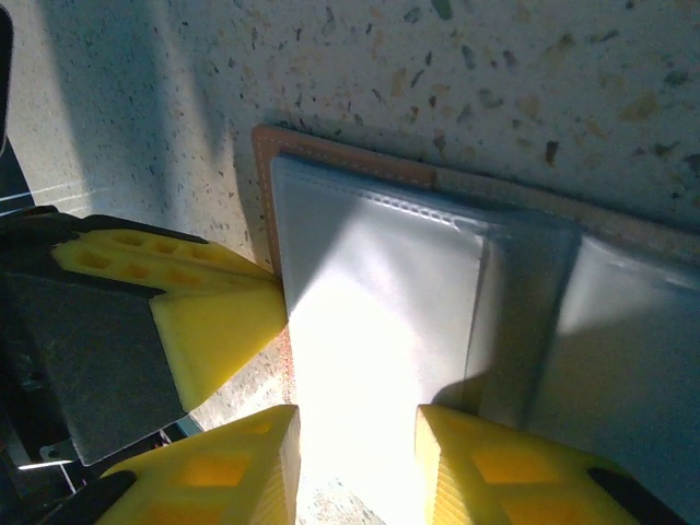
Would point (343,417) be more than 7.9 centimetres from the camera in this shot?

yep

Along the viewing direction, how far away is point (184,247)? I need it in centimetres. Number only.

13.7

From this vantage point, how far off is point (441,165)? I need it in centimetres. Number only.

8.0

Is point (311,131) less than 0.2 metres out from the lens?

yep

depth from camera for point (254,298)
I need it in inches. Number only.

4.8

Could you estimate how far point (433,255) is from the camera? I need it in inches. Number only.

2.9

